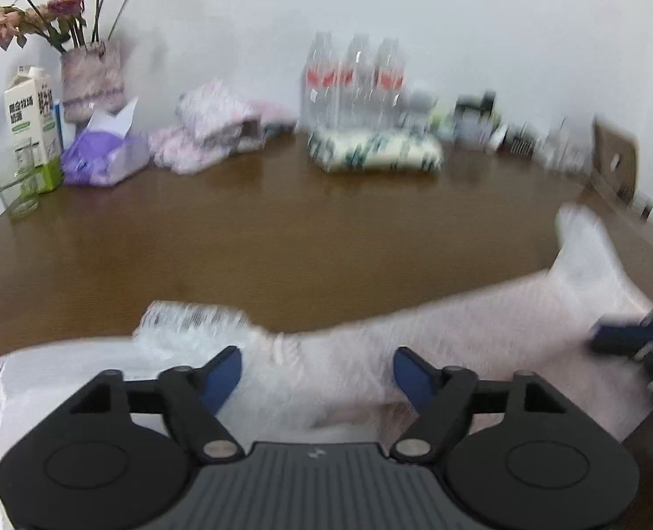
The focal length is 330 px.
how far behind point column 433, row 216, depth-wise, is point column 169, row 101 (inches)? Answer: 8.8 in
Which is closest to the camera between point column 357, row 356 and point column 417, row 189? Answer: point column 357, row 356
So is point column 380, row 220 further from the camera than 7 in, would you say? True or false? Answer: true
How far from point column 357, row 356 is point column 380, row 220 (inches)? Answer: 7.5 in
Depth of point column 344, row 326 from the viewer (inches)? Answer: 8.4 in
